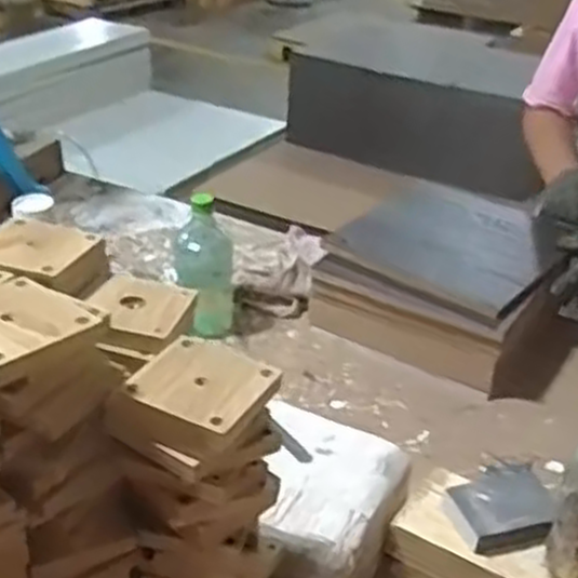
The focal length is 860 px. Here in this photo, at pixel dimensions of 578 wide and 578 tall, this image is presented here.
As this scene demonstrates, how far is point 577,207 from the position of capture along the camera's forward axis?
51.59 inches

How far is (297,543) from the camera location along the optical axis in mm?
772

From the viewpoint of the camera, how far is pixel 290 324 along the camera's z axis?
4.204 ft

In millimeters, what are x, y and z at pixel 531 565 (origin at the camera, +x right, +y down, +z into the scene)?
(228, 260, 792)

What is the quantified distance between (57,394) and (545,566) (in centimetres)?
49.9

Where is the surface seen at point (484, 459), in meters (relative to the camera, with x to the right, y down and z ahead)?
(0.241, 0.212, 1.055)

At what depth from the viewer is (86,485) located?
60.0 centimetres

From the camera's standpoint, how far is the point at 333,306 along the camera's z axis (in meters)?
1.25

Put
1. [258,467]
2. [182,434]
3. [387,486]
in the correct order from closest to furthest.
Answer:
1. [182,434]
2. [258,467]
3. [387,486]

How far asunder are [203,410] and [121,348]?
0.309ft

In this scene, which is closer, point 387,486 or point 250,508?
point 250,508

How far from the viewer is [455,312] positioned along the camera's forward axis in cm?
115.6

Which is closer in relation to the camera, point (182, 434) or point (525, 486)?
point (182, 434)

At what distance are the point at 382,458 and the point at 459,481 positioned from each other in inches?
3.18

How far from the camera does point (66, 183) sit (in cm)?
167.9

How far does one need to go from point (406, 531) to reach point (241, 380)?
0.35m

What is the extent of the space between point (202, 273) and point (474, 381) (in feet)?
1.31

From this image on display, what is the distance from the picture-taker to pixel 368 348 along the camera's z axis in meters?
1.23

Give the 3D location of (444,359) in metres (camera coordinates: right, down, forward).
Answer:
(0.211, 0.098, 1.176)

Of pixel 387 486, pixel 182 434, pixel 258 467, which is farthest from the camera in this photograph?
pixel 387 486

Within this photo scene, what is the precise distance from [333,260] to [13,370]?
30.59 inches

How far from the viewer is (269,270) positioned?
1.31 m

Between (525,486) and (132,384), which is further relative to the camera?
(525,486)
